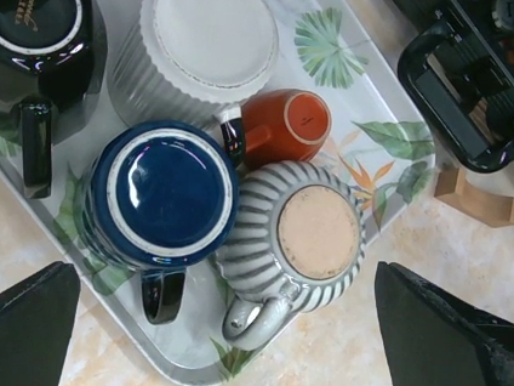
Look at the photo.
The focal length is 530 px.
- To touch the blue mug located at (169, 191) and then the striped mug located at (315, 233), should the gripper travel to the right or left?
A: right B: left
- A
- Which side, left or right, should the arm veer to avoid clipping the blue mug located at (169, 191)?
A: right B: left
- A
